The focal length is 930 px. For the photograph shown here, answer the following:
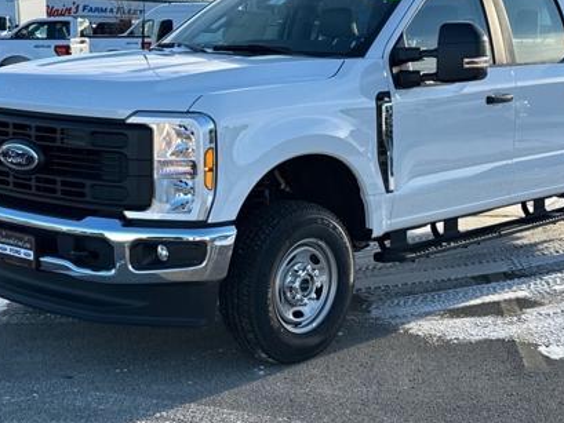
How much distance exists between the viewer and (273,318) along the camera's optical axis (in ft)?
15.9

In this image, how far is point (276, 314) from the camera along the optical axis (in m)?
4.87

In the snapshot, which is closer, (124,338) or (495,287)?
(124,338)

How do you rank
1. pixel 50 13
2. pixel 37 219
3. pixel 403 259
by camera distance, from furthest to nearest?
1. pixel 50 13
2. pixel 403 259
3. pixel 37 219

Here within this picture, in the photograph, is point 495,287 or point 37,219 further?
point 495,287

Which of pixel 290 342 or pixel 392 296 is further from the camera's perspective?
pixel 392 296

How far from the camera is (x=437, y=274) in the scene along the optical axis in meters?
6.95

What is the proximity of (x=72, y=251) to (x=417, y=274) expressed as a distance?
10.3ft

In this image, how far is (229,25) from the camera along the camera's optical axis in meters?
6.17

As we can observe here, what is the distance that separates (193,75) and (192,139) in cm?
47

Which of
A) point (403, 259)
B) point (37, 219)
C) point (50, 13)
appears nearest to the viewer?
point (37, 219)

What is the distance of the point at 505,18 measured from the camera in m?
6.29

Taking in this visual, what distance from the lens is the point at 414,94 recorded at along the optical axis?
5445 mm

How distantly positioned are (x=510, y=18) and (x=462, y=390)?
9.38ft

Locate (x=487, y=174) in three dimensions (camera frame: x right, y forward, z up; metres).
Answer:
(1.36, 6.06, 0.25)

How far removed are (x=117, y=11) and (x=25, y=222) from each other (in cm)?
5697

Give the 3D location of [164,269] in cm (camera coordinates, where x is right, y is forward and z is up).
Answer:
(-56, 449, -28)

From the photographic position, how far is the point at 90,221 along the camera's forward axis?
457cm

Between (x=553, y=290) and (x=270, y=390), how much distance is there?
269 cm

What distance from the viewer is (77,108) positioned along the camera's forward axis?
15.0ft

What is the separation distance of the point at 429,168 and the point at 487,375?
134 centimetres

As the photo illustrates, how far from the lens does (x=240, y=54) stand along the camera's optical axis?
18.3 feet

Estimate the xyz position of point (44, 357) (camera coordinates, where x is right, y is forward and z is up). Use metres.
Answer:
(-1.30, 5.20, -0.80)
